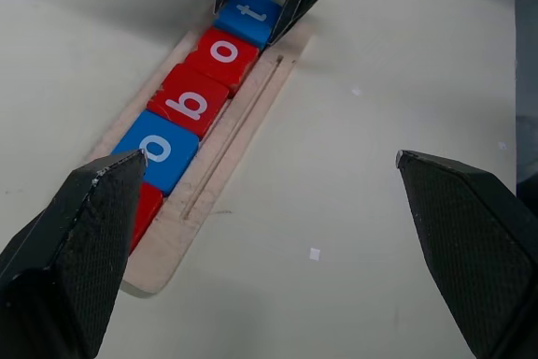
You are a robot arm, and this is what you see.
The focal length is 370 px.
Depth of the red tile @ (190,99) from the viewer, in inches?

The red tile @ (190,99) sits 7.3 inches from the camera.

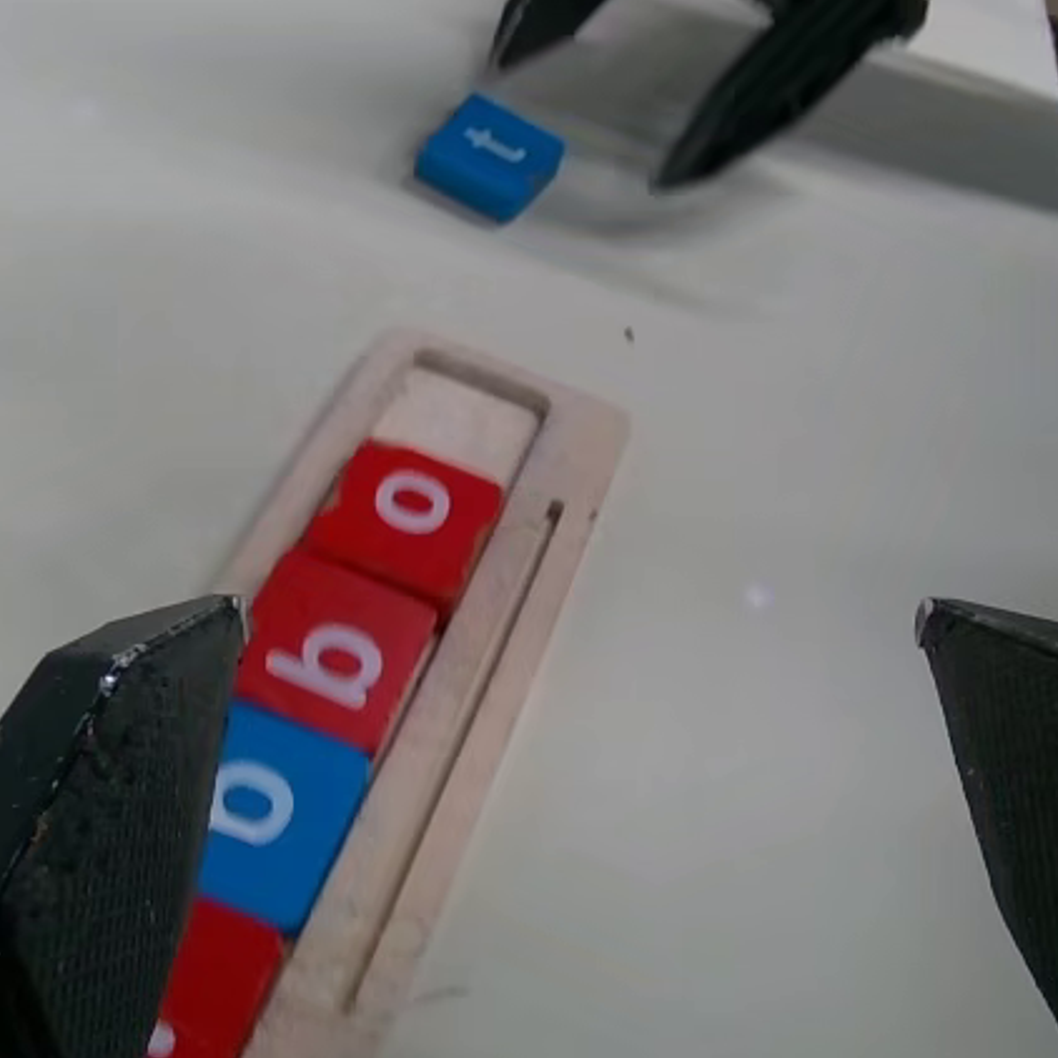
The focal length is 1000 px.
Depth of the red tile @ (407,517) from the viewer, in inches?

The red tile @ (407,517) sits 7.7 inches from the camera.

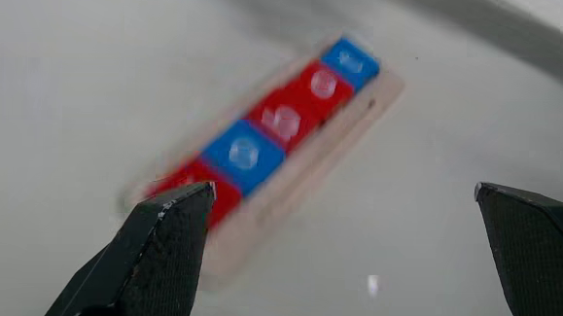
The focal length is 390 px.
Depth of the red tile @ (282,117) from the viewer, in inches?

The red tile @ (282,117) sits 8.1 inches from the camera.

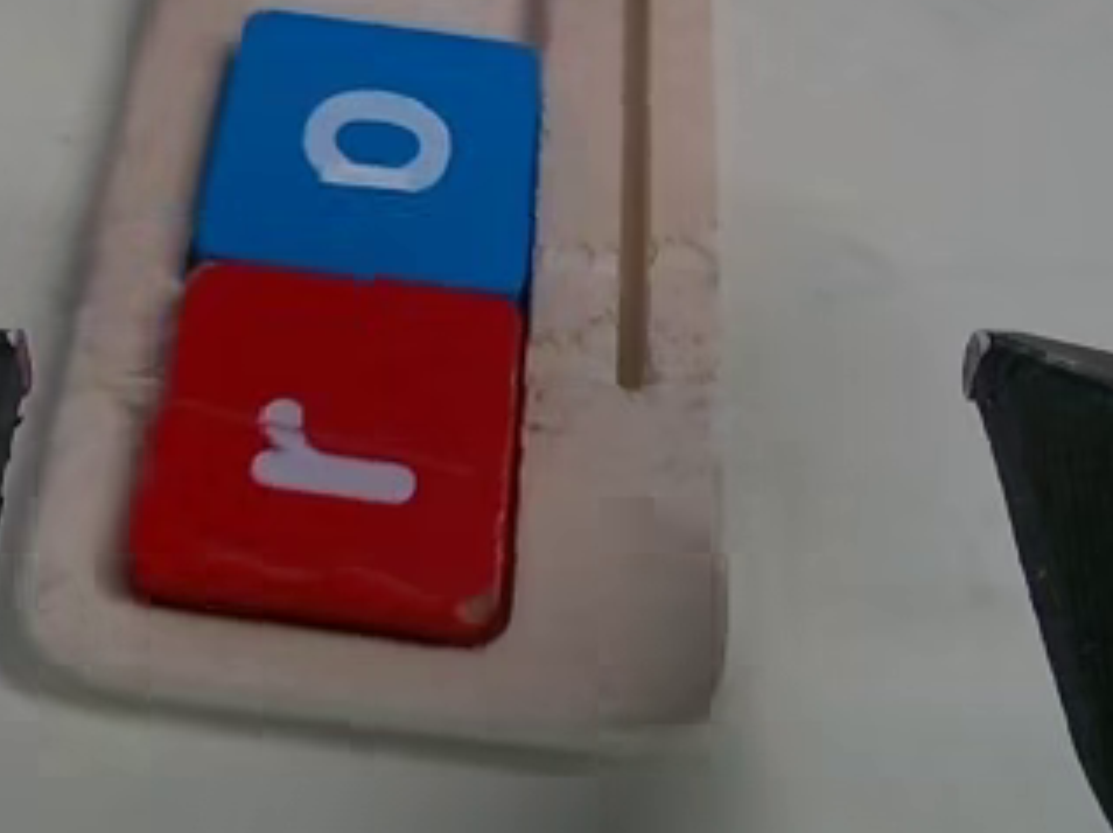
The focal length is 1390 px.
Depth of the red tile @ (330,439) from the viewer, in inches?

The red tile @ (330,439) sits 4.6 inches from the camera.

